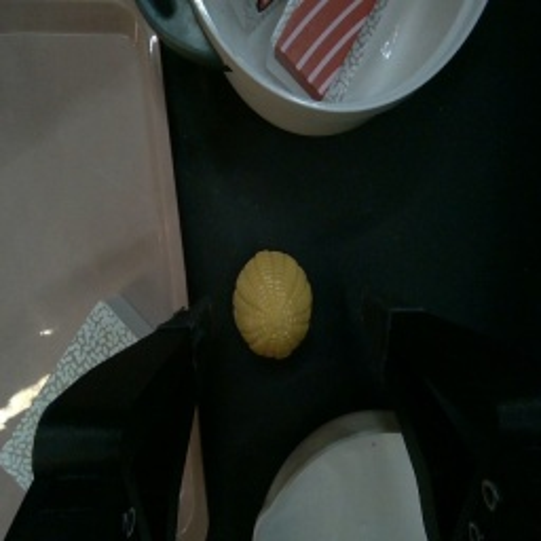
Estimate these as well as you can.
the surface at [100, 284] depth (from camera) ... 0.155m
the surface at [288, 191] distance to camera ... 0.163m
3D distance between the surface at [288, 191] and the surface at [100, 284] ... 0.095m
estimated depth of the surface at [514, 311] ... 0.168m
